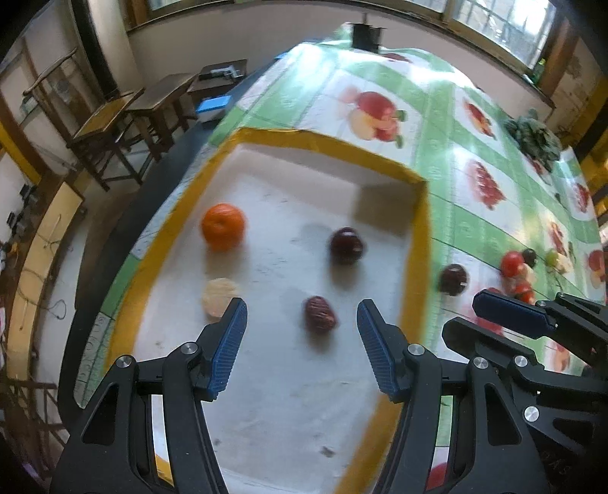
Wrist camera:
With x increasing toward the image's left edge, which of the dark cherry located at (x=347, y=247) or the pale round fruit slice located at (x=220, y=290) has the smaller x?
the dark cherry
If we keep only the pixel columns to the left of the pale round fruit slice located at (x=220, y=290)'s center, is the dark cherry located at (x=347, y=247)'s center kept?
no
